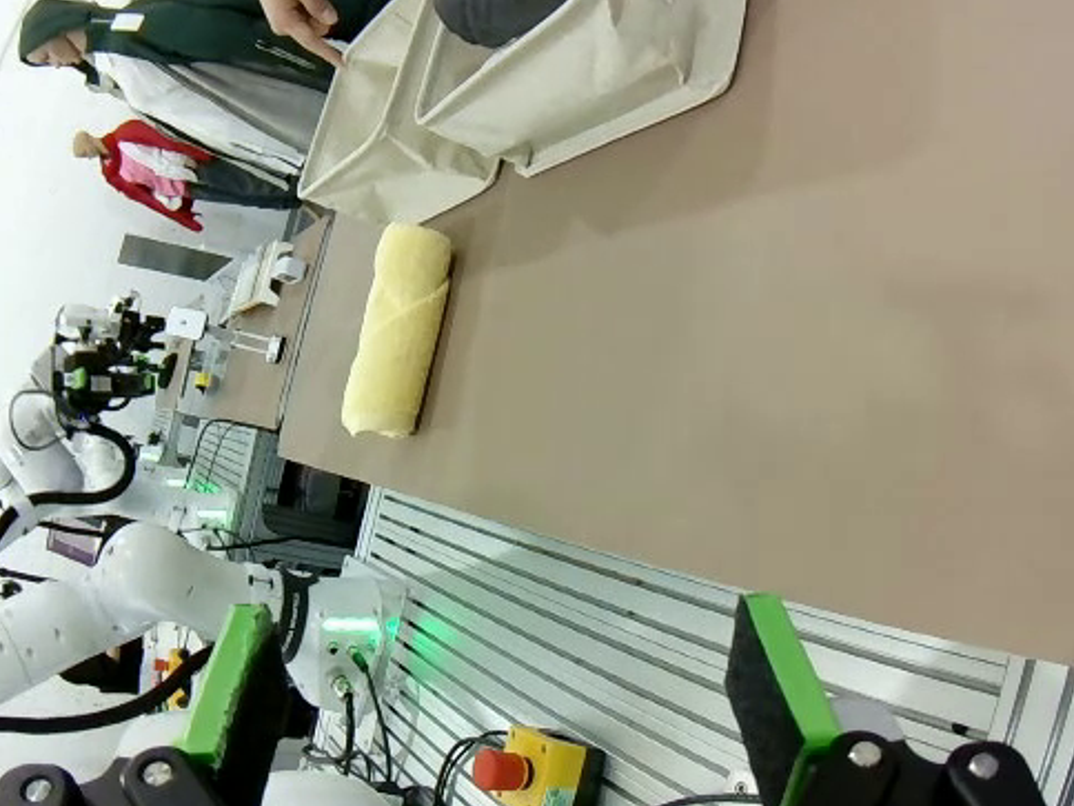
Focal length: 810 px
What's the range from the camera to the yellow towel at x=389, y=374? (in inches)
30.7
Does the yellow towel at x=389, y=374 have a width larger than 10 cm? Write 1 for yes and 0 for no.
0
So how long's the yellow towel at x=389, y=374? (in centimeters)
21.2
